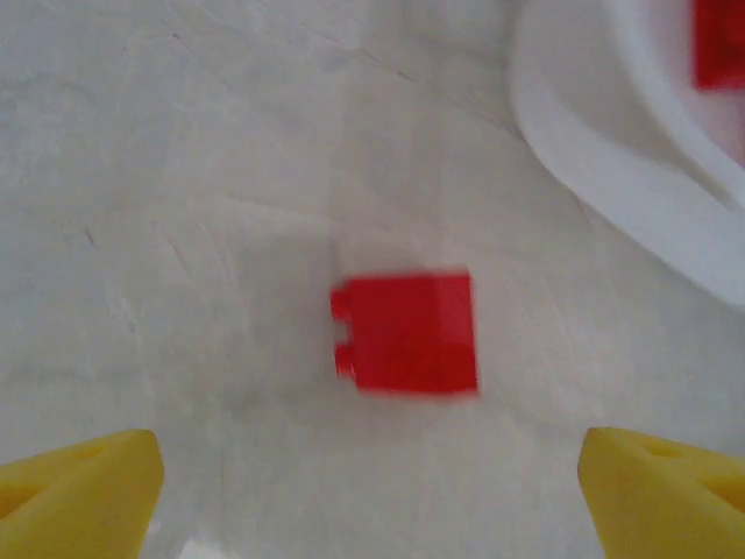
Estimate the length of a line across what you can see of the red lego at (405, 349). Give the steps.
True span: about 3.1 cm
Edges: (400, 273), (408, 394)
Span in pixels = sqrt((408 - 400)^2 + (394 - 273)^2) = 121 px
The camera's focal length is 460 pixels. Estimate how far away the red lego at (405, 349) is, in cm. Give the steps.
Depth = focal length * true span / span in pixels = 460 * 3.1 / 121 = 11.8 cm
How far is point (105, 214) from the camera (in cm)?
12.9
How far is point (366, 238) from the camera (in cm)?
14.1
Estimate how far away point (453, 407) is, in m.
0.15
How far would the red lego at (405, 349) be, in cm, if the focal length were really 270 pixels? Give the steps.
Depth = focal length * true span / span in pixels = 270 * 3.1 / 121 = 6.9 cm
